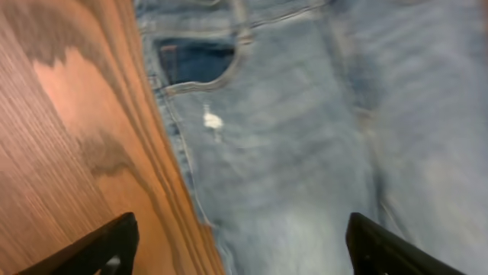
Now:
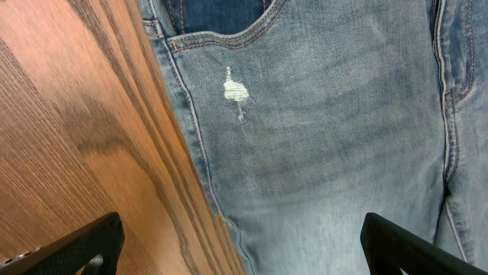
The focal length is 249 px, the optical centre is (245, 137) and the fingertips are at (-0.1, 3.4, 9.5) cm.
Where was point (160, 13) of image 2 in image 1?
[160, 72]
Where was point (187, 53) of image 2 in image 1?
[177, 97]
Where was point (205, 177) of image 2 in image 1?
[192, 188]
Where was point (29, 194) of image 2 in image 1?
[45, 215]
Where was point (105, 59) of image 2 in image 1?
[118, 105]
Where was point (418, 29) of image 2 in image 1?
[331, 75]
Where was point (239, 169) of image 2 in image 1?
[219, 180]
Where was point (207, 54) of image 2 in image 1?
[191, 97]
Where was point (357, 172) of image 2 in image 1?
[310, 178]
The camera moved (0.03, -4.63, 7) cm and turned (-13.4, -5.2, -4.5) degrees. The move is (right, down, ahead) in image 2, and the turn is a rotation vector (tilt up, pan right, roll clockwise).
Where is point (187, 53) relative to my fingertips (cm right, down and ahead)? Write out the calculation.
Match in image 1: (177, 97)
Lens distortion: small
Corrected for the turn = (177, 97) rotated by (13.4, 5.2, 4.5) degrees = (203, 31)
Parallax in y = 31 - 53 = -22 px
Pixels from centre = 31 - 137 = -106 px
Depth = (focal length × move down - pixels from centre × move ahead) / parallax = (249 × (-4.63) - (-106) × 7) / (-22) = (-1152.87 - (-742)) / (-22) = -410.87 / (-22) = 18.7 cm
Right of the camera = (x - centre x) × depth / focal length = (187 - 245) × 18.7 / 249 = -4.4 cm
Down from the camera = (y - centre y) × depth / focal length = (53 - 137) × 18.7 / 249 = -6.3 cm
Offset = (right, down, depth) - fingertips = (-4.4, -6.3, 18.7) - (-0.1, 3.4, 9.5) = (-4.3, -9.7, 9.2) cm
Is that point where the fingertips would close? no
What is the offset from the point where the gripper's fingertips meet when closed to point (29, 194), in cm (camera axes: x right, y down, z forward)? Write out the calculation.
Match in image 1: (45, 215)
Lens distortion: small
Corrected for the turn = (45, 215) rotated by (13.4, 5.2, 4.5) degrees = (83, 138)
Parallax in y = 138 - 194 = -56 px
Pixels from centre = 138 - 137 = 1 px
Depth = (focal length × move down - pixels from centre × move ahead) / parallax = (249 × (-4.63) - 1 × 7) / (-56) = (-1152.87 - 7) / (-56) = -1159.87 / (-56) = 20.7 cm
Right of the camera ≈ -18.2 cm
Down from the camera ≈ 4.8 cm
Offset = (right, down, depth) - fingertips = (-18.2, 4.8, 20.7) - (-0.1, 3.4, 9.5) = (-18.1, 1.4, 11.2) cm
Is that point where the fingertips would close? no
